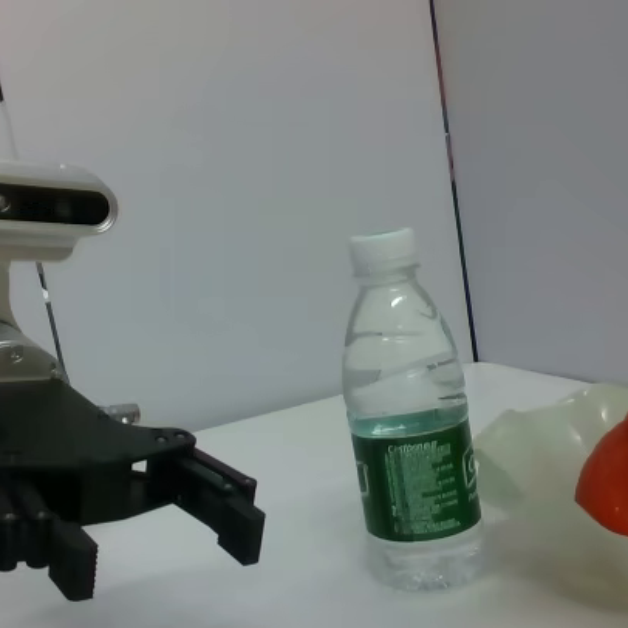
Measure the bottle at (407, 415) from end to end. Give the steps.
True span ≈ 17.6 cm
Opposite edges: (380, 234), (434, 588)
Span in pixels = √((434 − 380)² + (588 − 234)²) = 358 px
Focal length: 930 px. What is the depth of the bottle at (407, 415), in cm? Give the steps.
Distance = focal length × true span ÷ span in pixels = 930 × 17.6 ÷ 358 = 45.7 cm
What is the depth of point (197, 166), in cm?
85.3
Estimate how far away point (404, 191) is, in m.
0.912
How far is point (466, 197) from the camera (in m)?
0.913
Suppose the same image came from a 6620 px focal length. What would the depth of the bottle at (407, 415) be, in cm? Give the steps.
Distance = focal length × true span ÷ span in pixels = 6620 × 17.6 ÷ 358 = 325.5 cm
